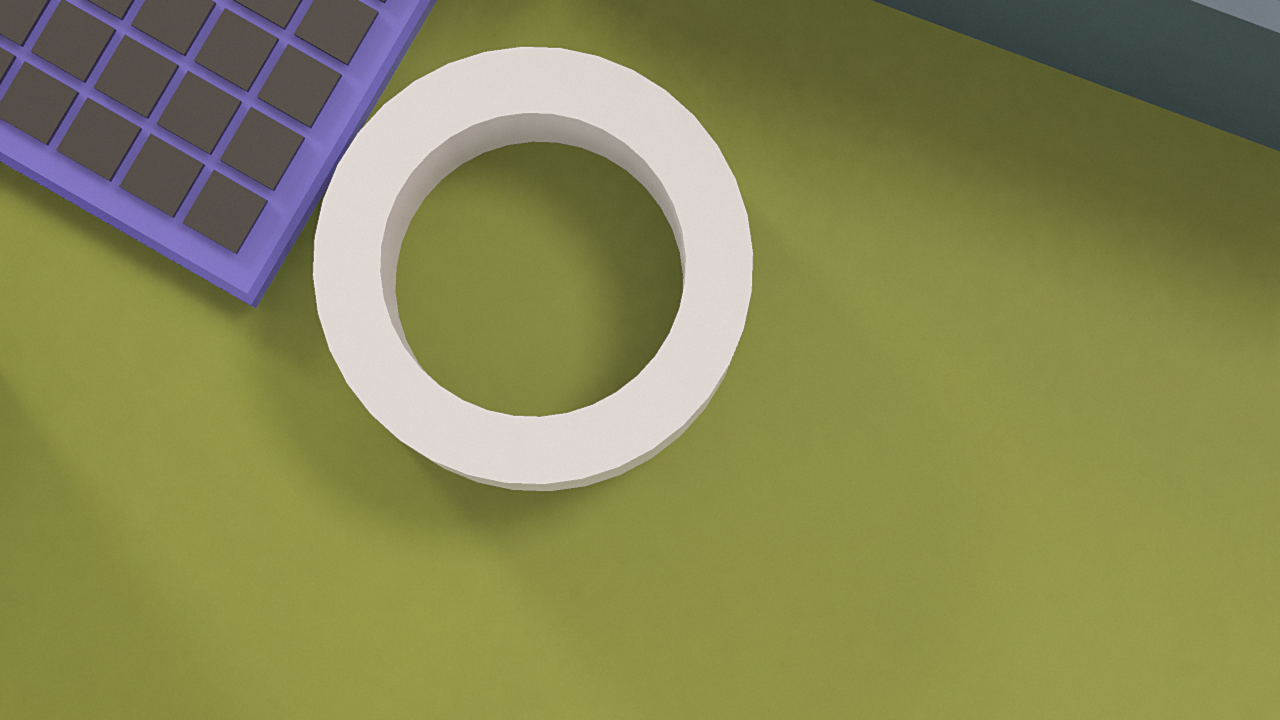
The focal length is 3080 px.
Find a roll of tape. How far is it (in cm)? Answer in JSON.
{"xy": [476, 125], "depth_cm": 77.1}
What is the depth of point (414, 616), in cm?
80.6
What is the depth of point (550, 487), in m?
0.79
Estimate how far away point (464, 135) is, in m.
0.78
